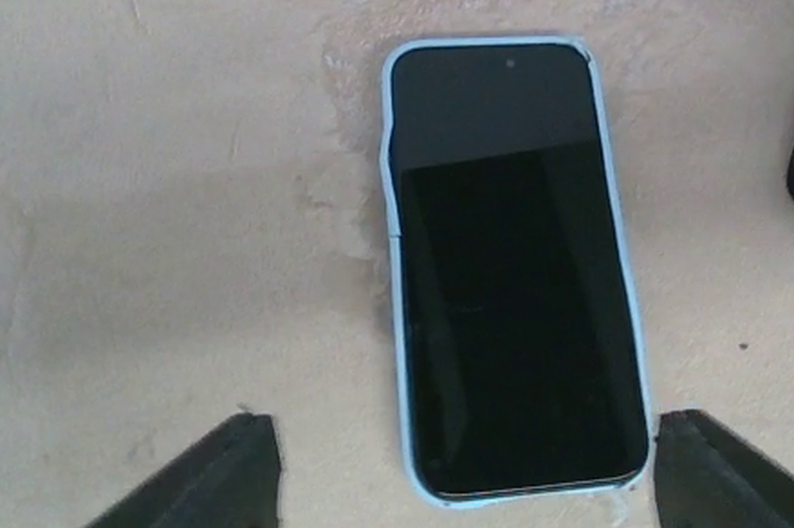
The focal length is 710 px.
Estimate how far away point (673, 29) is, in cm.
26.8
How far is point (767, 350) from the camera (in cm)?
23.7
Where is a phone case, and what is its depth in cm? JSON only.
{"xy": [520, 38], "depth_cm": 24.9}
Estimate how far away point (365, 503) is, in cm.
21.4
